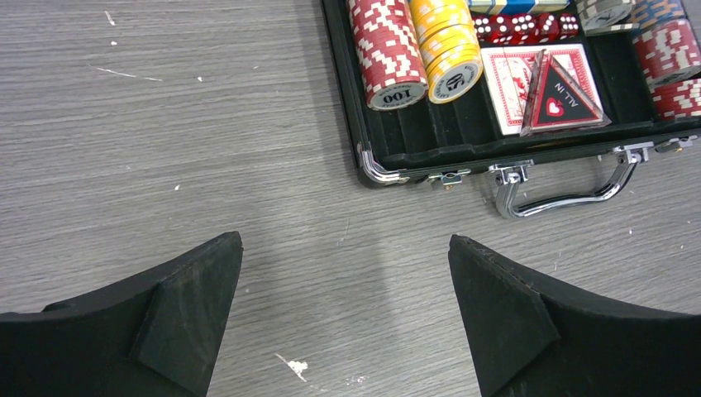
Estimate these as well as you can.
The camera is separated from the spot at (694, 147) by thirty-one centimetres.
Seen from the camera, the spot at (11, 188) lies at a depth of nineteen centimetres.
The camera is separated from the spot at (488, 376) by eleven centimetres.
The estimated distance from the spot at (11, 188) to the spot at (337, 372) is twenty-one centimetres.
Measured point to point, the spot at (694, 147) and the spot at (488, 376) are thirty-four centimetres apart.
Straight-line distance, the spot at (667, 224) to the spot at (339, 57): twenty-nine centimetres.
